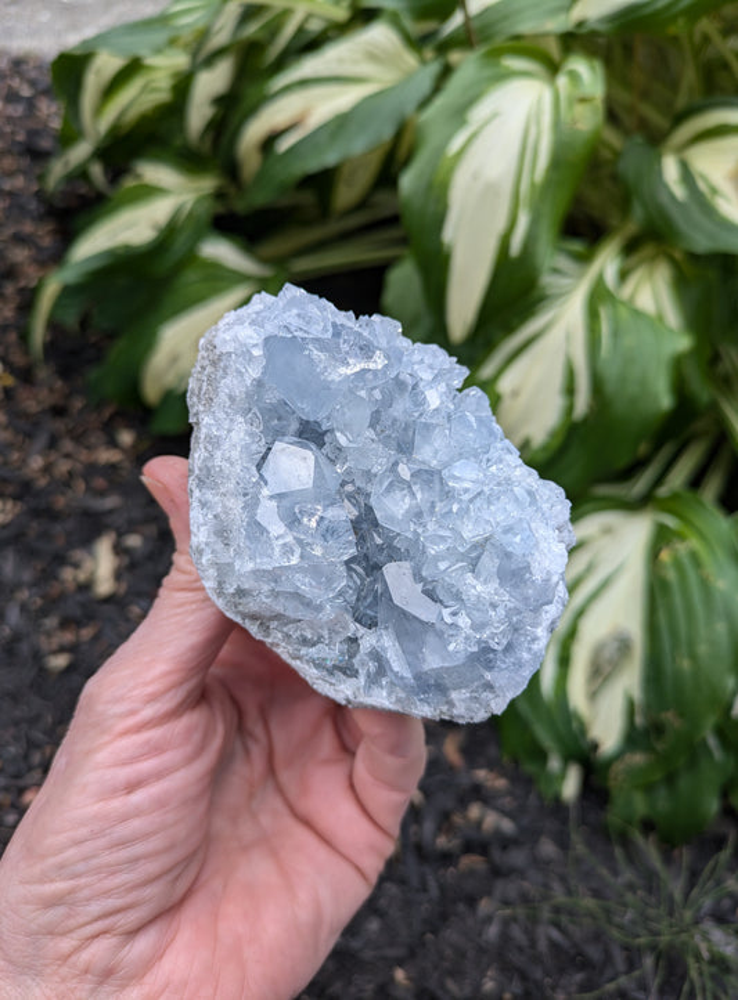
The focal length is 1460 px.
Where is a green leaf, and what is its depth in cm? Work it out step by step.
Position in the image: (497, 177)
Endpoints: (447, 335), (542, 53)
Size in pixels = sqrt((542 - 447)^2 + (335 - 53)^2) = 298 px
True size ≈ 14.0 cm
Distance = focal length * true size / size in pixels = 1460 * 14.0 / 298 = 68.6 cm
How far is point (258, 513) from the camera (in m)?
0.44
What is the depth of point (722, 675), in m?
0.67
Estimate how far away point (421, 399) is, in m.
0.45
